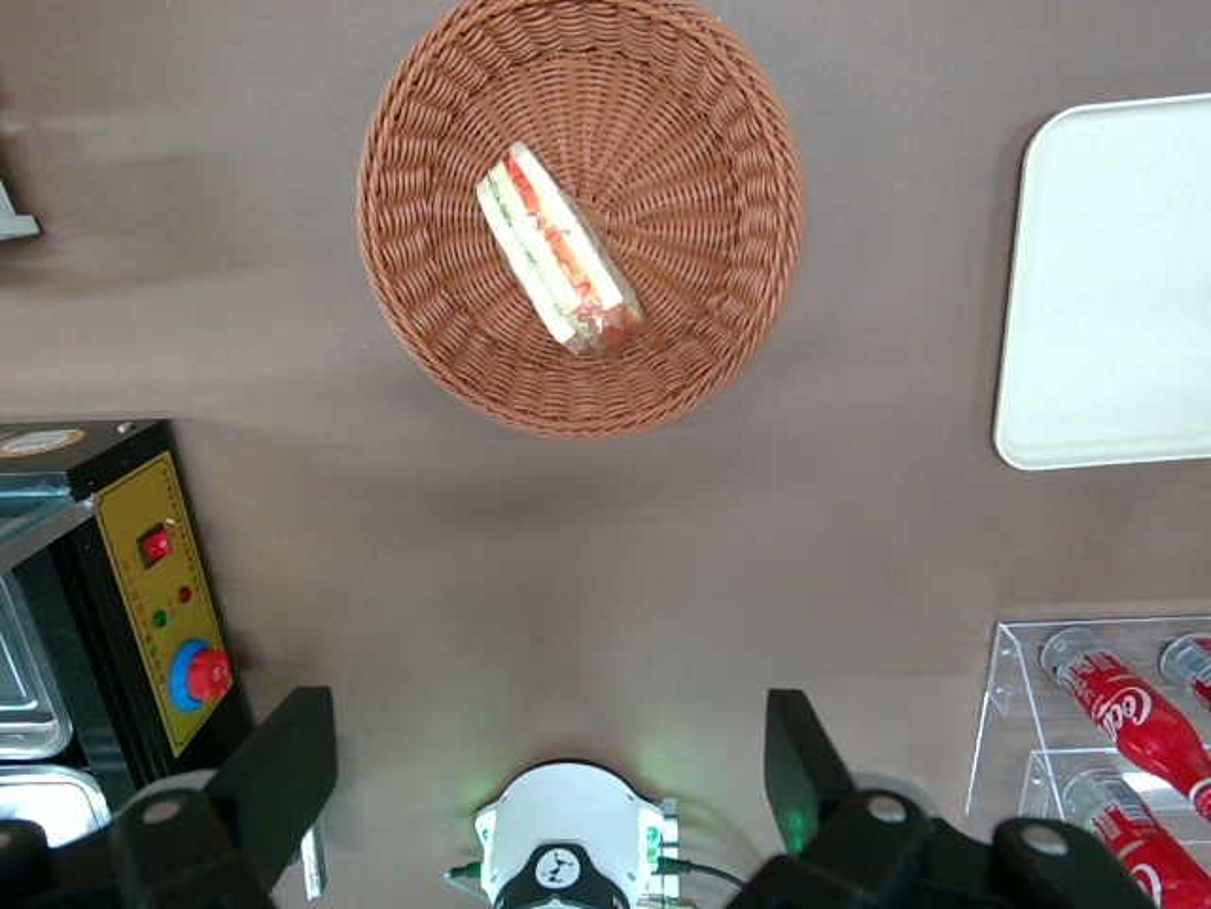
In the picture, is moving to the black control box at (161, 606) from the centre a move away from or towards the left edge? towards
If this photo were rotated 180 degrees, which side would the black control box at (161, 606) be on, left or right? right
